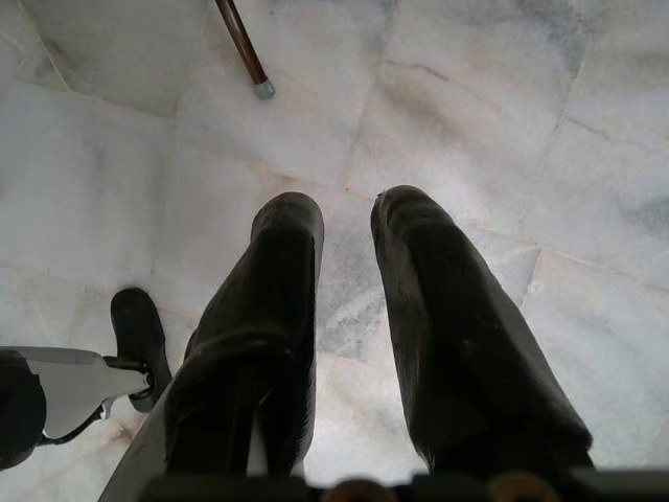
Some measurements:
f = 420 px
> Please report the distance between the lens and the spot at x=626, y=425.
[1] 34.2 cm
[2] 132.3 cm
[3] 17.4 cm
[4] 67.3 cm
4
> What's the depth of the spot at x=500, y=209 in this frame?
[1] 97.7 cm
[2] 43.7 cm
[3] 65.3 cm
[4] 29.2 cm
3
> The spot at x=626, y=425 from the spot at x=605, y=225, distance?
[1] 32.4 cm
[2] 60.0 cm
1
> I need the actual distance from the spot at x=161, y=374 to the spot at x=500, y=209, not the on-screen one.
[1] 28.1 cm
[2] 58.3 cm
2
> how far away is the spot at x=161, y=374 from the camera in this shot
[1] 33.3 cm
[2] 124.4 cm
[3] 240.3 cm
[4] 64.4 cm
4
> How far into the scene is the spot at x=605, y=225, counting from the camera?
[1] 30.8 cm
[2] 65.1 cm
2
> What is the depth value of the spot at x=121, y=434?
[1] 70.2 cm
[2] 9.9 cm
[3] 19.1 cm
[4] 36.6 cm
1
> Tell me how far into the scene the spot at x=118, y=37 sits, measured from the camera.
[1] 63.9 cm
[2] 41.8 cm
1
